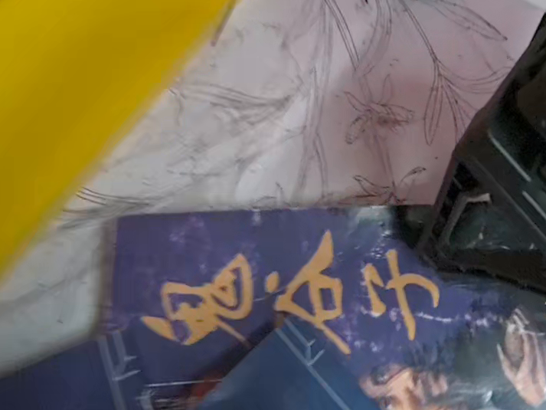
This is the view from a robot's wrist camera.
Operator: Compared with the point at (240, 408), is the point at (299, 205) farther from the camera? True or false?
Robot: true
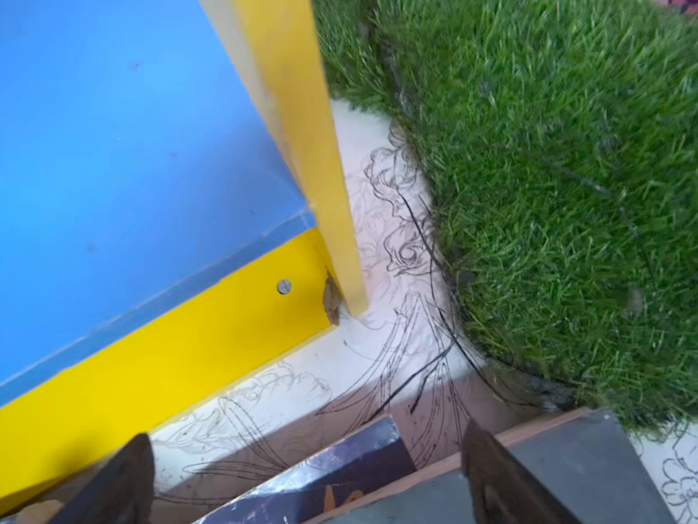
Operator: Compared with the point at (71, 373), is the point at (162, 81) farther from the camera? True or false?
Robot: false
